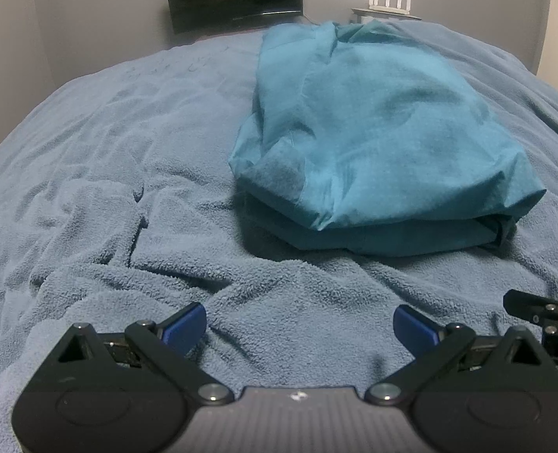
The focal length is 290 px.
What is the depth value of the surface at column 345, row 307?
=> 16.6 centimeters
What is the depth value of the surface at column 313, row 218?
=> 18.1 centimeters
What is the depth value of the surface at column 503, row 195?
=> 17.3 centimeters
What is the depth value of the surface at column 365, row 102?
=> 24.7 centimeters
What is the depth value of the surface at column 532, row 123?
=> 31.0 centimeters
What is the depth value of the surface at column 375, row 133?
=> 22.8 centimeters
